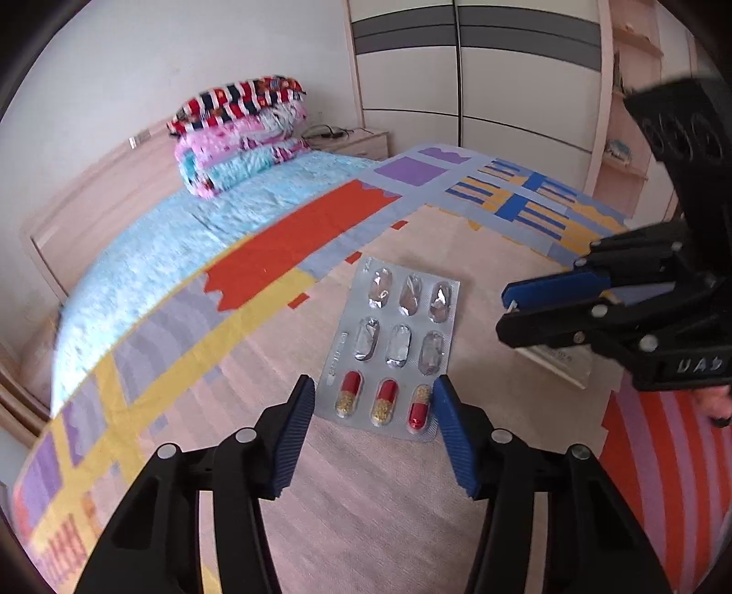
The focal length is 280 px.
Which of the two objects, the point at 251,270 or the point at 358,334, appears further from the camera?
the point at 251,270

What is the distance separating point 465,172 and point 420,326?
0.748ft

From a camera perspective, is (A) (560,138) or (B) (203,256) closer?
(B) (203,256)

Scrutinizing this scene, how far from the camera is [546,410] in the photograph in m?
0.113

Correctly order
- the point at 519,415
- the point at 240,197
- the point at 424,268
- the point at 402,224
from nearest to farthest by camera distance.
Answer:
the point at 519,415 < the point at 424,268 < the point at 402,224 < the point at 240,197

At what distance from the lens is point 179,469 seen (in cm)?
5.6

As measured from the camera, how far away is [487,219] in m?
0.215

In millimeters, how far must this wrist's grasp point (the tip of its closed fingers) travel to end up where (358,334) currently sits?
28

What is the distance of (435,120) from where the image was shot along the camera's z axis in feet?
4.839

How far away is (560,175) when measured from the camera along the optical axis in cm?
117.6

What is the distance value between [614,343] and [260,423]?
4.92 inches

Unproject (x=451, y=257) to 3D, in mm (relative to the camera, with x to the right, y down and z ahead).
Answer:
(53, -38, 186)

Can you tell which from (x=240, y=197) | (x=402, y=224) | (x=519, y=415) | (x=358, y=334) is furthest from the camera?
(x=240, y=197)

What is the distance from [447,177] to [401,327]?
20.8 cm

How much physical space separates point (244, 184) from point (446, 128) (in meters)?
1.273

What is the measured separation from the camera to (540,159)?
1.204m

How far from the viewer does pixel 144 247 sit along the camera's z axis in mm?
839

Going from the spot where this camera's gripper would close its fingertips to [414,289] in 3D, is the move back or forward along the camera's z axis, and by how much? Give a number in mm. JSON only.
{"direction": "forward", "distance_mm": 22}

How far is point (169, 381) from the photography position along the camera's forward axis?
13.5cm

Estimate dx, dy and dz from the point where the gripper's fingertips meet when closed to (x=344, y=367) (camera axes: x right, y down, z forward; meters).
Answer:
(-0.014, -0.008, 0.004)

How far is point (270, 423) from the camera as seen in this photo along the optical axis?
0.083 meters

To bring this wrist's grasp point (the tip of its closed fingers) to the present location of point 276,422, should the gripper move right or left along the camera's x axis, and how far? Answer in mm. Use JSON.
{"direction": "left", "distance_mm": 31}

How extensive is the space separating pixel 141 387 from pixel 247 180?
122.5cm

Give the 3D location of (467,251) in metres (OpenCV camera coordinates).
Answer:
(0.067, -0.043, 0.188)

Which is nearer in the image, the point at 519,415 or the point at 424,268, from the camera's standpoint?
the point at 519,415

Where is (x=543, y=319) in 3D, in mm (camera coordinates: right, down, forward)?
(70, 3, 101)

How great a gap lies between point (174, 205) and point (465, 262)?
1472 millimetres
